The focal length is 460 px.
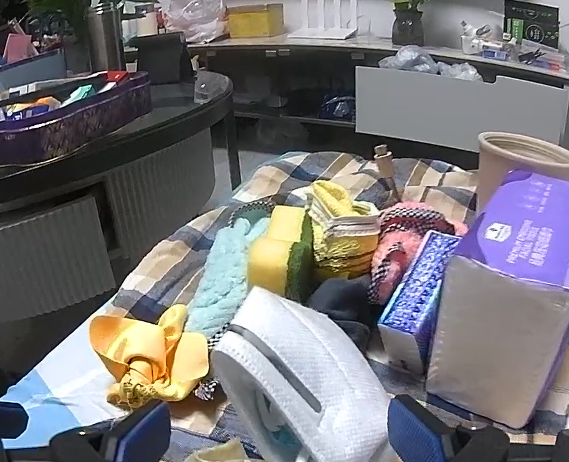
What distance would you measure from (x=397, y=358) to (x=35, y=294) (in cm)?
52.4

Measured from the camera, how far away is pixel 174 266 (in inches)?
15.31

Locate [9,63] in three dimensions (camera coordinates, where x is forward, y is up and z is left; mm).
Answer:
(688, 319, 487)

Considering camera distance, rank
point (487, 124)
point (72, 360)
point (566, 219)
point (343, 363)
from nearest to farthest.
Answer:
point (343, 363) < point (566, 219) < point (72, 360) < point (487, 124)

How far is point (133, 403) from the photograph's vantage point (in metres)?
0.247

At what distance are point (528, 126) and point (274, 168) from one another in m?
0.929

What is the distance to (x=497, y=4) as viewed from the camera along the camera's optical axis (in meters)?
1.401

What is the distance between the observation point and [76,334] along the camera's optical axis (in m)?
0.323

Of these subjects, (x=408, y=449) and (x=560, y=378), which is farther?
(x=560, y=378)

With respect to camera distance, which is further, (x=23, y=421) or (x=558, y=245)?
(x=558, y=245)

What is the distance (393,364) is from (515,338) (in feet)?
0.283

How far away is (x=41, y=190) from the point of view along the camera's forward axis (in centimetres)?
52.7

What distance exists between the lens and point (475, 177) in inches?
20.75

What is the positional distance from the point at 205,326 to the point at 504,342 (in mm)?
172

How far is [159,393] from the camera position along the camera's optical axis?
0.786 ft

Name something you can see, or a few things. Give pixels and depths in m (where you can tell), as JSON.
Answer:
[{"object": "beige bin", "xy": [526, 157]}, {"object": "white face mask", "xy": [301, 375], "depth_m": 0.153}, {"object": "dark round table", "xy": [63, 175], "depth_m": 0.535}]

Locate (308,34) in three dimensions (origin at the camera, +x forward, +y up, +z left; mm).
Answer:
(1652, 752, -92)

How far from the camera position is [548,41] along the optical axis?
4.226 ft
